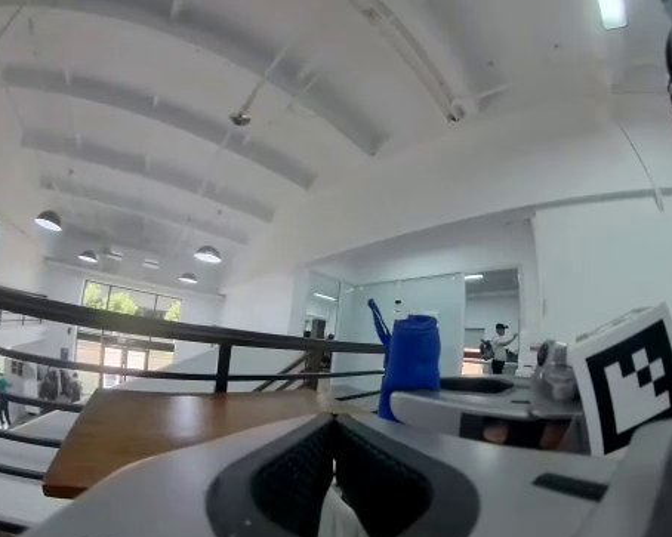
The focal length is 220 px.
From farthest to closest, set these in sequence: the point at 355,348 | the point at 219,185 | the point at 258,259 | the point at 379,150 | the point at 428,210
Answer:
the point at 258,259 → the point at 219,185 → the point at 379,150 → the point at 428,210 → the point at 355,348

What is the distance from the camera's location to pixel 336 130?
2998mm

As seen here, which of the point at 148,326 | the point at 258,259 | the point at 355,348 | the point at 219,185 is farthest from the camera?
the point at 258,259

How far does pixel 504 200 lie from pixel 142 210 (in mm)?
6469

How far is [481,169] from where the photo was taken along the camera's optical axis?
190.4 cm

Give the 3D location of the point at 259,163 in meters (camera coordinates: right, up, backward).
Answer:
(-1.244, 1.784, -3.547)

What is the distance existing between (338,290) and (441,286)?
7.636 ft

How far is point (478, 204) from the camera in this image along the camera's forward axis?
183.9 cm

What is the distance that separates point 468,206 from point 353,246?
4.714 feet

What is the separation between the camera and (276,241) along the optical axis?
4691 millimetres

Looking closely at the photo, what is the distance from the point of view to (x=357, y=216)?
300.9 centimetres

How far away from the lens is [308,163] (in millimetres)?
3768

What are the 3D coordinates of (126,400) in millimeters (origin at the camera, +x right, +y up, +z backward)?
(-705, -412, -491)

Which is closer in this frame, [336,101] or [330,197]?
[336,101]

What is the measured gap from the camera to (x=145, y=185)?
12.401 feet

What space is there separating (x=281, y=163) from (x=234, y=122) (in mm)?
1872

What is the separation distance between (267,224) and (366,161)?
9.498ft

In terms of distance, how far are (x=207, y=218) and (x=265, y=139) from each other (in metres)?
2.85

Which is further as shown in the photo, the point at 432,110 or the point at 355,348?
the point at 432,110

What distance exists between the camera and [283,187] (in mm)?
4284

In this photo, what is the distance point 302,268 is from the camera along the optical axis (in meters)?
4.12

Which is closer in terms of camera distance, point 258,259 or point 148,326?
point 148,326

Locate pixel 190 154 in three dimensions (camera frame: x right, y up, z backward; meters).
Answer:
(-2.484, 2.072, -3.367)
